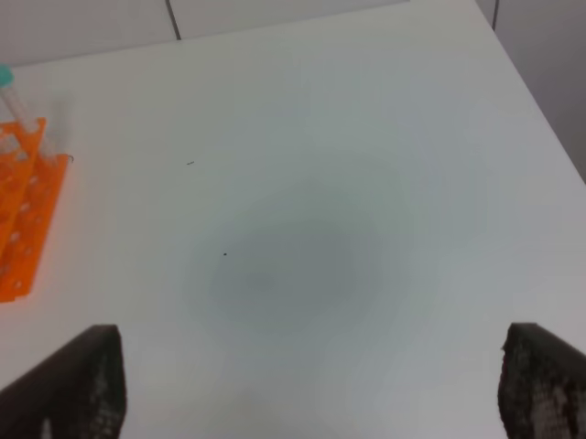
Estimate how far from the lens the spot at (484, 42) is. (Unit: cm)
The depth is 61.1 cm.
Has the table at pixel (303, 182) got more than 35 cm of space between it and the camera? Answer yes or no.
Yes.
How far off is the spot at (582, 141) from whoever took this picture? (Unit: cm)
I'd estimate 90.5 cm.
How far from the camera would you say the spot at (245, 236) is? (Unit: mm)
The depth is 477 mm.
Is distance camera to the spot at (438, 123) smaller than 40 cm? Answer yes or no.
No.
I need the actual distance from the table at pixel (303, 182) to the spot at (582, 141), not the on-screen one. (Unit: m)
Roughly 0.615 m in a straight line.
